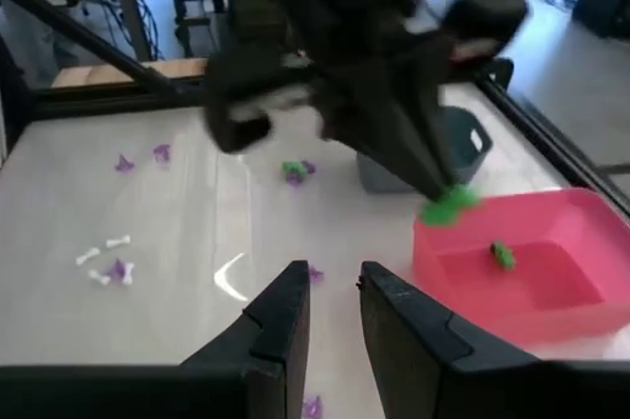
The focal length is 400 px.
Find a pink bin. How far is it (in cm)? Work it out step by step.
Pixel: (554, 274)
Edges: (538, 191), (555, 343)
Size in the image = sqrt((555 - 538)^2 + (343 - 191)^2) = 153 px
True size: about 14.0 cm
Depth = focal length * true size / size in the image = 400 * 14.0 / 153 = 36.6 cm
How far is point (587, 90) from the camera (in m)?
2.337
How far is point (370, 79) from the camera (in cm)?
19.6
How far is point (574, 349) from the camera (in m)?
0.341
